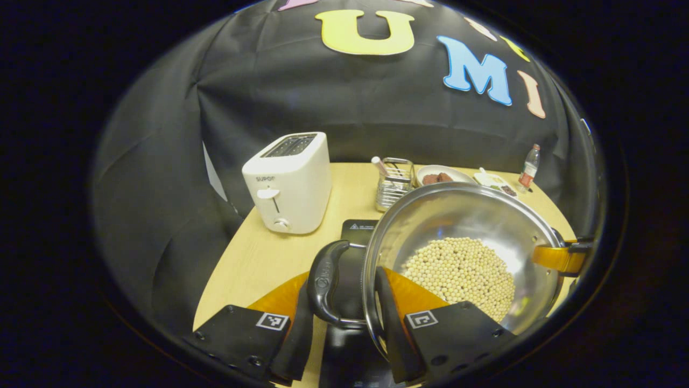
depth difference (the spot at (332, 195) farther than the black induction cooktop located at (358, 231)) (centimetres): 18.8
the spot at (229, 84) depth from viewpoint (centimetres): 40.3
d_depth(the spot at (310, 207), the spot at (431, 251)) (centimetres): 12.0
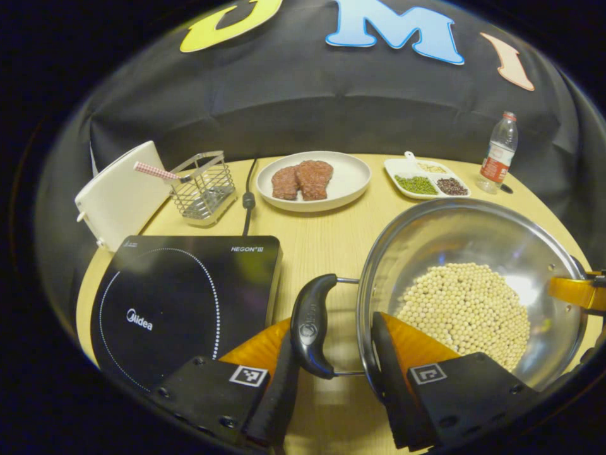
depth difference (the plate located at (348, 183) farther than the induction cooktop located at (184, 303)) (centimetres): 21.8
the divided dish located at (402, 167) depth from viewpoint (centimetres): 38.3
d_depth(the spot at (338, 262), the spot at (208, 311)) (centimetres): 9.3
